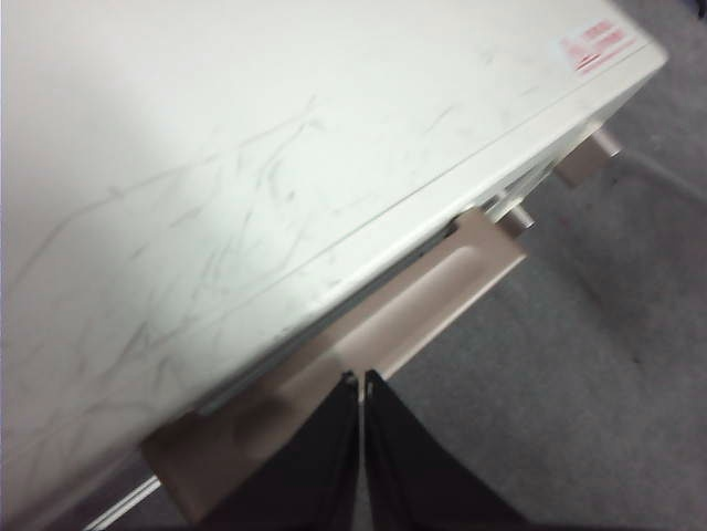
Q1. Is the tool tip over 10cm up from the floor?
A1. Yep.

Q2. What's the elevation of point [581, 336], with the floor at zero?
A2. It's 0.0cm up.

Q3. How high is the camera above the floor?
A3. It's 33.3cm up.

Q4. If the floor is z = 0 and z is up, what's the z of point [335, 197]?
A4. It's 20.9cm up.

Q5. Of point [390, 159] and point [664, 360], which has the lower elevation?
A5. It's point [664, 360].

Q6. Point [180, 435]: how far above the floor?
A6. Its height is 19.5cm.

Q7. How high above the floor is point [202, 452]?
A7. Its height is 19.5cm.

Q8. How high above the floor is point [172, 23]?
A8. Its height is 20.9cm.

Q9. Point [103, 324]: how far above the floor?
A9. It's 20.8cm up.

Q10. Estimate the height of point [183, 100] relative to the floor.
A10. Its height is 20.9cm.

